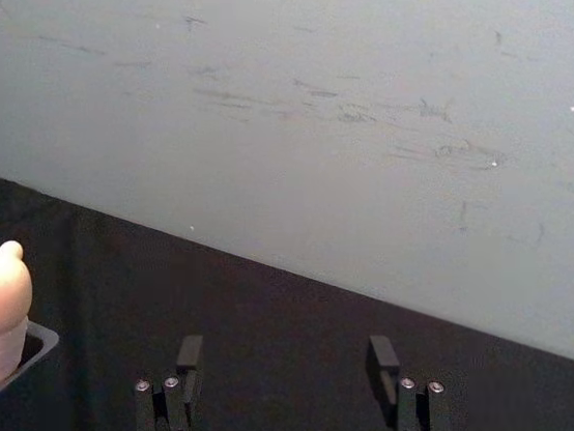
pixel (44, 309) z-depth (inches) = 12.4
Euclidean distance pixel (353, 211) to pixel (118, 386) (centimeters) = 24.1
